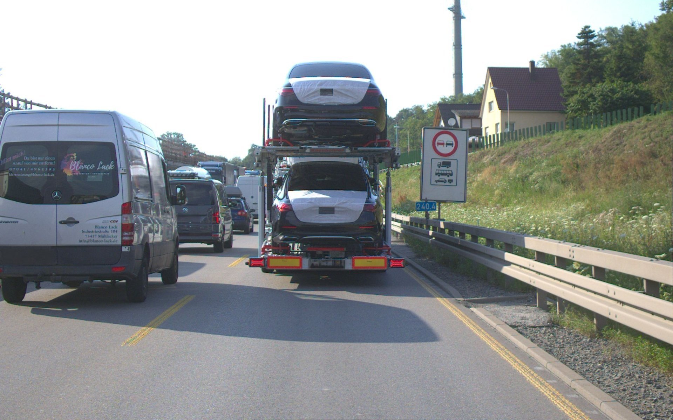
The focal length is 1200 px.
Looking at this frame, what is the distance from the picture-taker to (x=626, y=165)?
60.3 m

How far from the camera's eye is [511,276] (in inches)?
758

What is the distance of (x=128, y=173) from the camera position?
15.2m

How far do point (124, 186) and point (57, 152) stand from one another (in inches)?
36.4

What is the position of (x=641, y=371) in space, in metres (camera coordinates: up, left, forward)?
(-1.38, -2.58, 10.06)

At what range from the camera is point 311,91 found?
18928 millimetres

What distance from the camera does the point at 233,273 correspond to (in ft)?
76.2

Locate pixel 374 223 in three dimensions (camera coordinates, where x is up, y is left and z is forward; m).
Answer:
(-0.27, -0.64, 18.94)

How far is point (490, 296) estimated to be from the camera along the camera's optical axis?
17.8m

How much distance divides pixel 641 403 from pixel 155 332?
6.18 m

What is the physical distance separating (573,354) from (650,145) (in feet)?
174

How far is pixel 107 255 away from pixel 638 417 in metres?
8.72

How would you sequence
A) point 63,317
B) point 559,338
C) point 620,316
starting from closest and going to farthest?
point 620,316 → point 559,338 → point 63,317

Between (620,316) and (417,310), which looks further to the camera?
(417,310)

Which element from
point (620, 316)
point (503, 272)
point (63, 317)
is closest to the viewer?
point (620, 316)

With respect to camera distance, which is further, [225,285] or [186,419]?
[225,285]

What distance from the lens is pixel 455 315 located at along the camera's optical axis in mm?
15034

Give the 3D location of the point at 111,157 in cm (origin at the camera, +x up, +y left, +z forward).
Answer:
(61, 283, 1525)

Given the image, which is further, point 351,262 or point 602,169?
point 602,169

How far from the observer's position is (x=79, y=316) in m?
14.8

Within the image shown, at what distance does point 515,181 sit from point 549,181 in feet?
15.7

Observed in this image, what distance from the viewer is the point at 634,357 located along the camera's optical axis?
10591 millimetres

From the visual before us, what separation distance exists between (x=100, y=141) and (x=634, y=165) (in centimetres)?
4988
